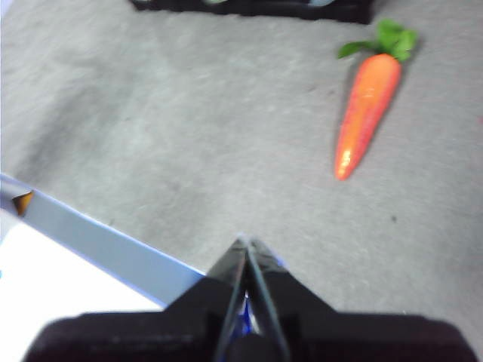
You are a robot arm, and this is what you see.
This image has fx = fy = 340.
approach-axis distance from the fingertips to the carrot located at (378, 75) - 25.5 centimeters
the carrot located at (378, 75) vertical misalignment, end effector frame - 4.5 centimeters up
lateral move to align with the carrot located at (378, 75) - 13.7 centimeters to the right
